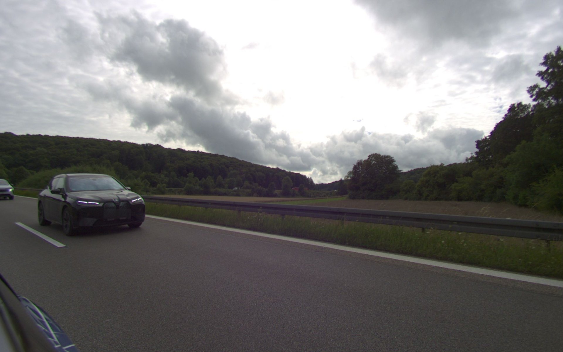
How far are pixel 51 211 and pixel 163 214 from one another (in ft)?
12.3

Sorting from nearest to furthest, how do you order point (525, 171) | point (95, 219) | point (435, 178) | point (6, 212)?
point (95, 219), point (6, 212), point (525, 171), point (435, 178)

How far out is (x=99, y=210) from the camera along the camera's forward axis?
1008cm

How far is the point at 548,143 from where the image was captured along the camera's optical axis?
3683 cm

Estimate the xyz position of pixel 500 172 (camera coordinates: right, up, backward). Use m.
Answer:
(41.70, 0.49, -54.64)

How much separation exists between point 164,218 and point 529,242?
10707mm

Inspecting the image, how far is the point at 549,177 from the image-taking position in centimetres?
3017

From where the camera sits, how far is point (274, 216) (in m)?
8.99

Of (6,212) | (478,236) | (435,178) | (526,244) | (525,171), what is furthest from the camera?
(435,178)

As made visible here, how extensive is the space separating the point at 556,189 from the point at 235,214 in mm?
36673

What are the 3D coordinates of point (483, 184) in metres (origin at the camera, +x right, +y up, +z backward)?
(38.65, -1.76, -54.87)

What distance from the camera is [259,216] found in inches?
375

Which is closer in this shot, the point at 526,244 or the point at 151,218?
the point at 526,244

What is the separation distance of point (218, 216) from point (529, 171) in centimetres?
4464

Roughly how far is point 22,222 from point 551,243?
15137 mm

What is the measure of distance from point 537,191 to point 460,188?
962 inches

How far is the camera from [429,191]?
74.6m

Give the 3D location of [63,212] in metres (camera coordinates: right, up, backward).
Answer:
(-6.88, -1.16, -9.41)

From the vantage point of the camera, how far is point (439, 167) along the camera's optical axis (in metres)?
78.2

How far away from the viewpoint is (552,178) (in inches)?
1197

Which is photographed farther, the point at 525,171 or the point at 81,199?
the point at 525,171

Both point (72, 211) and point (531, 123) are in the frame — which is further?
point (531, 123)

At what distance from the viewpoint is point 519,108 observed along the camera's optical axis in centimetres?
5763
